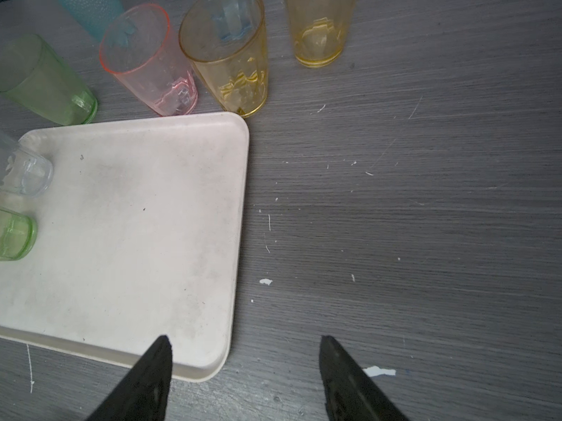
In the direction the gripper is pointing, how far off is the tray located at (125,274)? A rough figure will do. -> 6 in
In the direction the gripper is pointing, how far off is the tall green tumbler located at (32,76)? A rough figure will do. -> 10 in
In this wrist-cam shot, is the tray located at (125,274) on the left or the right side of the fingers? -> Left
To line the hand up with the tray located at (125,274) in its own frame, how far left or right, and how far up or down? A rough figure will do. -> Left 6 in and down 4 in
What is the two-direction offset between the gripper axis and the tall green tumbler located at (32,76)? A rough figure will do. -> Left 10 in and up 4 in
